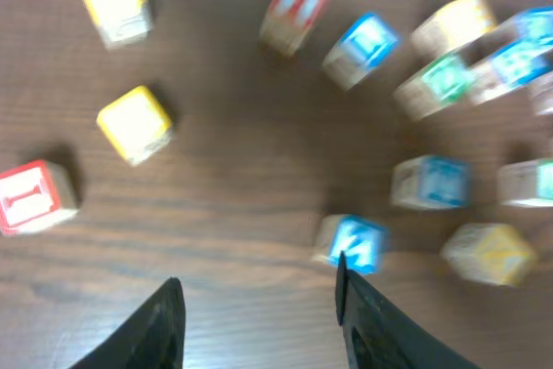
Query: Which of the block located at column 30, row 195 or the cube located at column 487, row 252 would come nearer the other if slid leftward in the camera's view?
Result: The cube.
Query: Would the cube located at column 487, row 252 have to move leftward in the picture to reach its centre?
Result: Yes.
